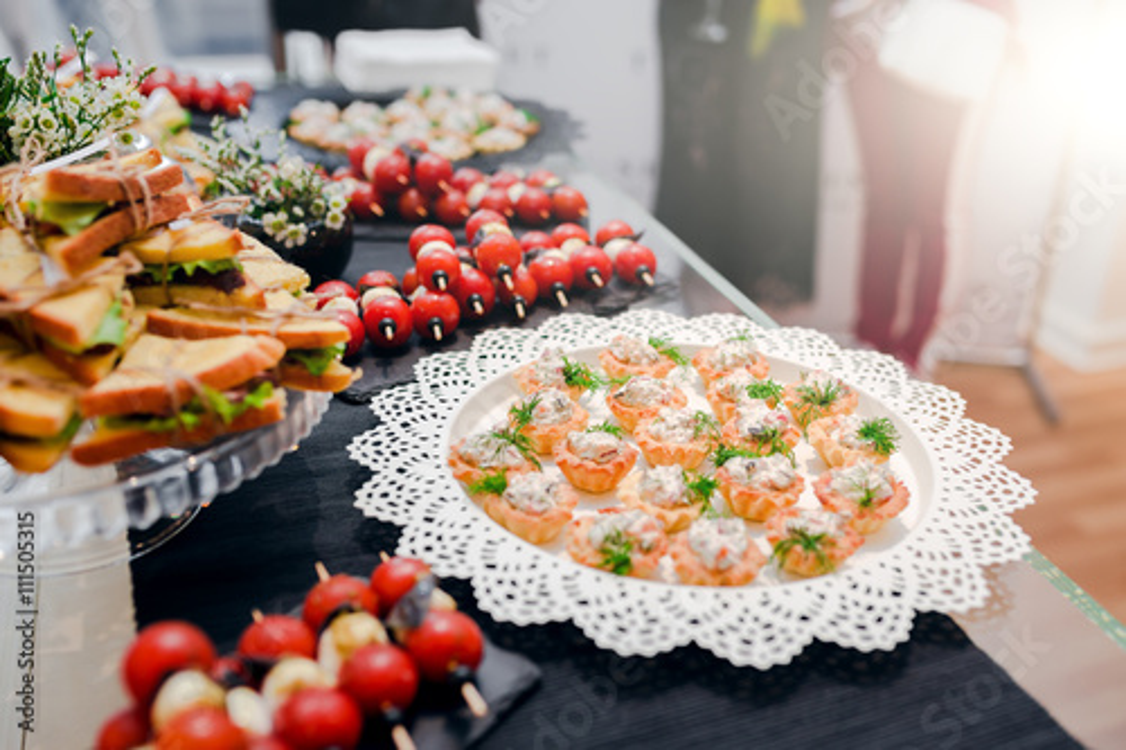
The longest side of the cherry tomato at pixel (x=163, y=656) is approximately 4cm.
The span of the toasted bread slice at pixel (x=149, y=440) along its longest direction is 10cm.
From where the picture was taken, the lace paper doily at pixel (x=694, y=609) is about 65cm away.
Judging from the image, the lace paper doily at pixel (x=694, y=609) is about 34cm long.
Along the camera's viewing axis, the cherry tomato at pixel (x=163, y=656) is 58cm out.
